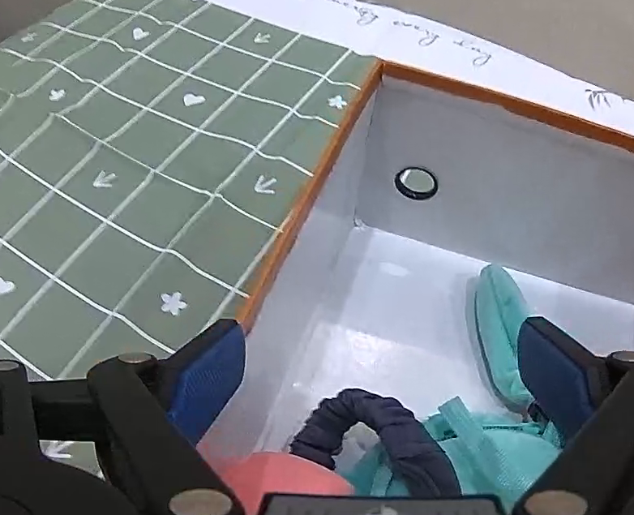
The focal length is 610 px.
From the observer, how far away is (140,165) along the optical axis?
369mm

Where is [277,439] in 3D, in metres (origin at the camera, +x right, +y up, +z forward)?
(-0.019, -0.083, 0.267)

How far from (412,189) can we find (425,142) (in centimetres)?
3.3

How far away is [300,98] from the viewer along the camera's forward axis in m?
0.420

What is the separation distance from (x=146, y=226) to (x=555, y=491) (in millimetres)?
306

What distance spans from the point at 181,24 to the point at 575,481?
0.483 meters

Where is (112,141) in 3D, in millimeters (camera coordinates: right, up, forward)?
(-136, 73, 379)

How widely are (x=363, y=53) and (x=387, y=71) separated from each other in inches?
8.38

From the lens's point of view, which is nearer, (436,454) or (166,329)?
(436,454)

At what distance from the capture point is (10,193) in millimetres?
345

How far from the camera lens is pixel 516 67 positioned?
18.49 inches

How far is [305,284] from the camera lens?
258 mm

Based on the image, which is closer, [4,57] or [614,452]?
[614,452]

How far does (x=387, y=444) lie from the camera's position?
0.726 ft

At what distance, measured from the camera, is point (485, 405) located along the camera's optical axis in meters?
0.284

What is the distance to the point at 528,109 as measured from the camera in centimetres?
25.5

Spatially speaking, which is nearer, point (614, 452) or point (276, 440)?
point (614, 452)
